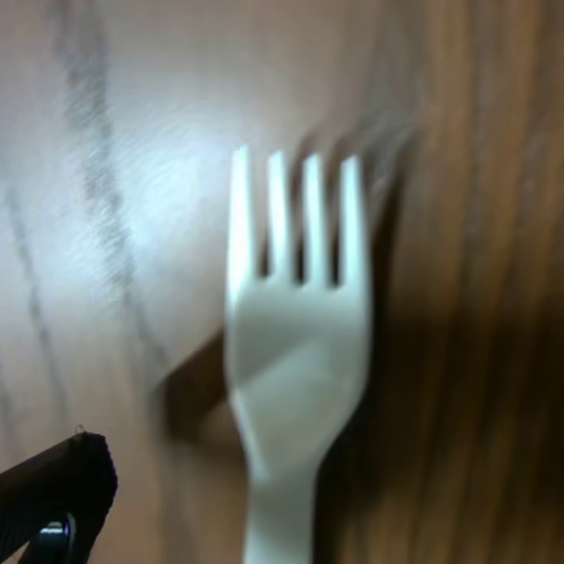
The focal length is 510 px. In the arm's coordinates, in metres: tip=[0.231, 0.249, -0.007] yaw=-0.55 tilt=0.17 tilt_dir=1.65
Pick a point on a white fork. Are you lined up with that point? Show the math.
White fork: pixel (296, 321)
Going straight down, the gripper lands at: (341, 448)
Error right in the image: about -0.008 m
Error up in the image: about 0.025 m
Image right, in the arm's axes = (cos(yaw), sin(yaw)) = (cos(-0.55), sin(-0.55)) = (0.853, -0.523)
Image up, in the arm's axes = (-sin(yaw), cos(yaw)) = (0.523, 0.853)
Move = error right * image right + error up * image up = -0.008 * (0.853, -0.523) + 0.025 * (0.523, 0.853) = (0.006, 0.026) m
Goal = tip + move = (0.231, 0.249) + (0.006, 0.026) = (0.237, 0.275) m
Distance to move = sqrt(0.006^2 + 0.026^2) = 0.027 m
Lined up (within 0.02 m)? 0.027 >= 0.02, so no
